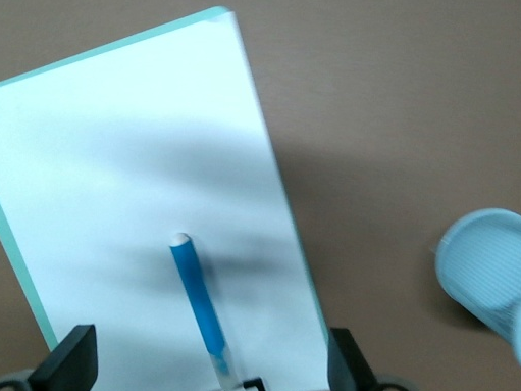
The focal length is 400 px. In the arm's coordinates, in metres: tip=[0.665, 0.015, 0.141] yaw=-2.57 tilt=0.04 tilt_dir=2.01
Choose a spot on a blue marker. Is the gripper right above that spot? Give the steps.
Blue marker: pixel (186, 258)
Going straight down, the gripper lands at: (227, 241)
Error right in the picture ≈ -0.030 m
Error up in the picture ≈ -0.009 m
Picture right, in the arm's axes = (cos(yaw), sin(yaw)) = (cos(-2.57), sin(-2.57)) = (-0.841, -0.541)
Picture up, in the arm's axes = (-sin(yaw), cos(yaw)) = (0.541, -0.841)
Move = error right * picture right + error up * picture up = -0.030 * (-0.841, -0.541) + (-0.009) * (0.541, -0.841) = (0.020, 0.024) m
Goal = tip + move = (0.665, 0.015) + (0.020, 0.024) = (0.685, 0.039) m
Length of the move = sqrt(0.020^2 + 0.024^2) = 0.031 m
Lined up (within 0.02 m)? 0.031 >= 0.02, so no
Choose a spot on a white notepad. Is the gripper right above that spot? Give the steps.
White notepad: pixel (115, 148)
Going straight down, the gripper lands at: (227, 241)
Error right in the picture ≈ -0.081 m
Error up in the picture ≈ 0.072 m
Picture right, in the arm's axes = (cos(yaw), sin(yaw)) = (cos(-2.57), sin(-2.57)) = (-0.841, -0.541)
Picture up, in the arm's axes = (-sin(yaw), cos(yaw)) = (0.541, -0.841)
Move = error right * picture right + error up * picture up = -0.081 * (-0.841, -0.541) + 0.072 * (0.541, -0.841) = (0.107, -0.017) m
Goal = tip + move = (0.665, 0.015) + (0.107, -0.017) = (0.772, -0.002) m
Length of the move = sqrt(0.107^2 + (-0.017)^2) = 0.108 m
Lined up (within 0.02 m)? 0.108 >= 0.02, so no
